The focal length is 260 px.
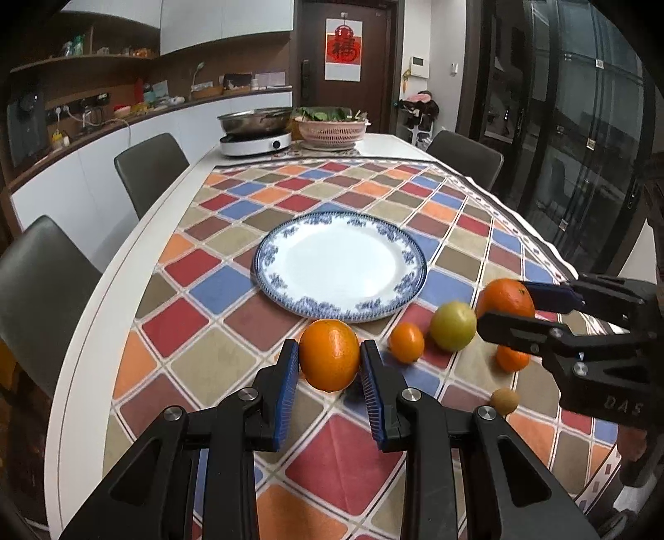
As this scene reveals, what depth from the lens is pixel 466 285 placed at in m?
0.303

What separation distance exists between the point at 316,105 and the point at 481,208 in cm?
210.2

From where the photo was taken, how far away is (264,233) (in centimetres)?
38.0

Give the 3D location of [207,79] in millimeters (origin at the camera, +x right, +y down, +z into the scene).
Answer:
(-994, -1650, 1406)

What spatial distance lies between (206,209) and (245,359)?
35.4 centimetres

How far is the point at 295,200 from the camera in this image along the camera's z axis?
1.536ft

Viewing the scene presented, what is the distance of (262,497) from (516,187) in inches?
73.51

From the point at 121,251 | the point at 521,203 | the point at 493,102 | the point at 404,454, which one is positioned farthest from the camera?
the point at 493,102

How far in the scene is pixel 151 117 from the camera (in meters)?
1.018

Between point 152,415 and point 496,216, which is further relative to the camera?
point 496,216

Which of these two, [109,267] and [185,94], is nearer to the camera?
[109,267]

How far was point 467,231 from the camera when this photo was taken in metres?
0.410

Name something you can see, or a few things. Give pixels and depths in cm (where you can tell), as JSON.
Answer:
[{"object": "plate", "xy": [265, 266], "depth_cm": 30.5}, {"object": "desk", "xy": [103, 332]}]

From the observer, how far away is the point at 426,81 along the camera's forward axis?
1.699m

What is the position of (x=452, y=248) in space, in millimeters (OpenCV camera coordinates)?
(193, -53, 365)

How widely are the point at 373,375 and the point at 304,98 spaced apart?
2479 mm

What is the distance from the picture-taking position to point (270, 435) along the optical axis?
0.066 m

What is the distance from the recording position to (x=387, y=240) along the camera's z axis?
359 millimetres
